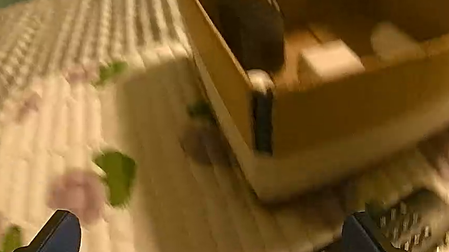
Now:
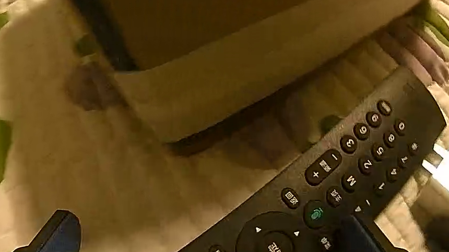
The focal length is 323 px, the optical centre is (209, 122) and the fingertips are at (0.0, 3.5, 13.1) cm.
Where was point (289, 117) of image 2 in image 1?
[345, 197]
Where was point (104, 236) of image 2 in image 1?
out of view
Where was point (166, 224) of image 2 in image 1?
out of view
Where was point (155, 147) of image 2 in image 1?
[248, 200]
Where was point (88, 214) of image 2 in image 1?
[195, 240]
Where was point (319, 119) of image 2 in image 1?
[366, 201]
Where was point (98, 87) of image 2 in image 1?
[207, 147]
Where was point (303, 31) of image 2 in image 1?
[373, 142]
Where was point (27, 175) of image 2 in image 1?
[147, 204]
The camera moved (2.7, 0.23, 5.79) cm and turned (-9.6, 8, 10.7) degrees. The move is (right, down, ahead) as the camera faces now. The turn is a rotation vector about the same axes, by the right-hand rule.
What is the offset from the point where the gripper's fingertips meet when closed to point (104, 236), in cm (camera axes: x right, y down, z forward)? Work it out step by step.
In image 1: out of view, so can't triangulate
Depth: about 11.6 cm
Right of the camera: about -4.1 cm
Down from the camera: about 4.5 cm
From the fingertips = (right, down, depth) - fingertips = (-4.1, 4.5, 11.6) - (0.0, 3.5, 13.1) = (-4.1, 1.0, -1.5) cm
Would closing now pinch that exact spot? maybe
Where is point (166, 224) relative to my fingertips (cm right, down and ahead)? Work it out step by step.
In image 1: out of view, so can't triangulate
Depth: about 12.2 cm
Right of the camera: about -1.7 cm
Down from the camera: about 4.0 cm
From the fingertips = (right, down, depth) - fingertips = (-1.7, 4.0, 12.2) - (0.0, 3.5, 13.1) = (-1.7, 0.5, -0.9) cm
Would closing now pinch that exact spot? yes
